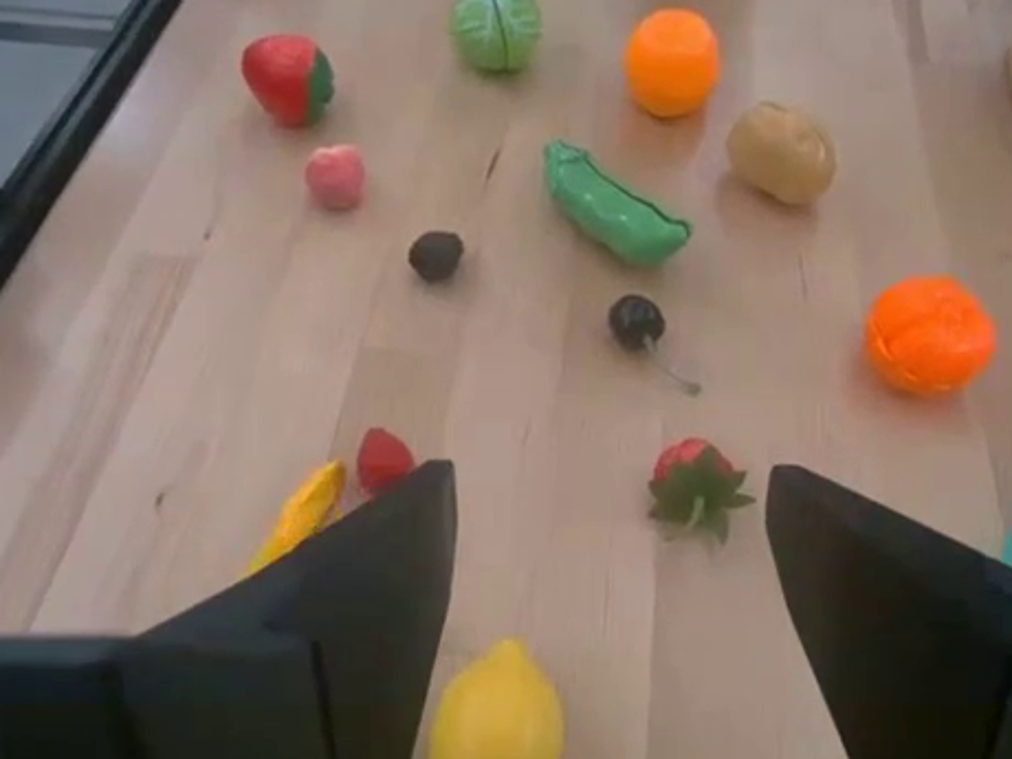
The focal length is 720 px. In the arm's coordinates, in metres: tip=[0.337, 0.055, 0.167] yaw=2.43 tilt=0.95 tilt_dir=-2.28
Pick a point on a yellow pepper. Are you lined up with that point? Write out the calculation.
Yellow pepper: pixel (309, 507)
Where the gripper would land if lowered straight down: (576, 713)
Gap right in the image ≈ -0.104 m
Gap up in the image ≈ 0.071 m
Image right, in the arm's axes = (cos(yaw), sin(yaw)) = (cos(2.43), sin(2.43)) = (-0.757, 0.653)
Image up, in the arm's axes = (-sin(yaw), cos(yaw)) = (-0.653, -0.757)
Move = gap right · image right + gap up · image up = -0.104 · (-0.757, 0.653) + 0.071 · (-0.653, -0.757) = (0.032, -0.122) m
Target = tip + move = (0.337, 0.055) + (0.032, -0.122) = (0.369, -0.067) m
Length of the move = √(0.032² + (-0.122)²) = 0.126 m
Lined up (within 0.02 m)? 0.126 ≥ 0.02, so no
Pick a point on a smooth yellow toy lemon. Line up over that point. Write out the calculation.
Smooth yellow toy lemon: pixel (498, 724)
Where the gripper would land if lowered straight down: (576, 713)
Gap right in the image ≈ -0.026 m
Gap up in the image ≈ -0.010 m
Image right, in the arm's axes = (cos(yaw), sin(yaw)) = (cos(2.43), sin(2.43)) = (-0.757, 0.653)
Image up, in the arm's axes = (-sin(yaw), cos(yaw)) = (-0.653, -0.757)
Move = gap right · image right + gap up · image up = -0.026 · (-0.757, 0.653) + (-0.010) · (-0.653, -0.757) = (0.026, -0.009) m
Target = tip + move = (0.337, 0.055) + (0.026, -0.009) = (0.363, 0.046) m
Length of the move = √(0.026² + (-0.009)²) = 0.028 m
Lined up before moving (within 0.02 m)? 0.028 ≥ 0.02, so no
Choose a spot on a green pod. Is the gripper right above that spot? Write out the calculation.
Green pod: pixel (617, 216)
Where the gripper would land if lowered straight down: (576, 713)
Gap right in the image ≈ 0.023 m
Gap up in the image ≈ 0.212 m
Image right, in the arm's axes = (cos(yaw), sin(yaw)) = (cos(2.43), sin(2.43)) = (-0.757, 0.653)
Image up, in the arm's axes = (-sin(yaw), cos(yaw)) = (-0.653, -0.757)
Move = gap right · image right + gap up · image up = 0.023 · (-0.757, 0.653) + 0.212 · (-0.653, -0.757) = (-0.156, -0.145) m
Target = tip + move = (0.337, 0.055) + (-0.156, -0.145) = (0.181, -0.090) m
Length of the move = √((-0.156)² + (-0.145)²) = 0.213 m
Lined up (within 0.02 m)? 0.213 ≥ 0.02, so no
